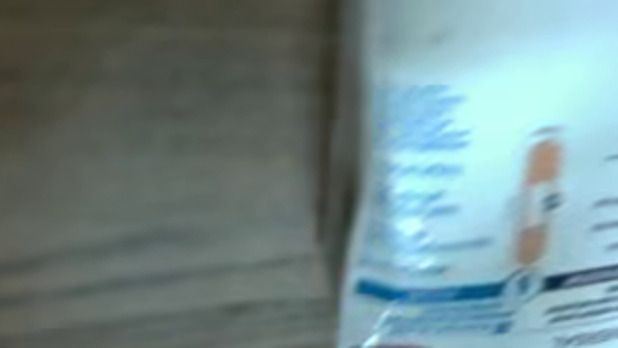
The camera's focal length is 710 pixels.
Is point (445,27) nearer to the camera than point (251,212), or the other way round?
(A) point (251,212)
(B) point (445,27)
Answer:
B
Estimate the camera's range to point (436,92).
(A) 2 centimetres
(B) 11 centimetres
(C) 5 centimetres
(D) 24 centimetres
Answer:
B
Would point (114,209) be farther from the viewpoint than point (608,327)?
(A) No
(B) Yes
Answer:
B
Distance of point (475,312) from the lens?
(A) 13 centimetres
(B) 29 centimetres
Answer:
A
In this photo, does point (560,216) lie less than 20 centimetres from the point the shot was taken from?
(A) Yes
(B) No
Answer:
A
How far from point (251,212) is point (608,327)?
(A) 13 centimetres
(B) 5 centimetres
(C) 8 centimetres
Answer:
C
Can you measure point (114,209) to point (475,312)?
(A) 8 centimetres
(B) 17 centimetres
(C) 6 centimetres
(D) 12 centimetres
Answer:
A
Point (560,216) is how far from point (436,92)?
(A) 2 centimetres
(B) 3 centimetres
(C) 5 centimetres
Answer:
B
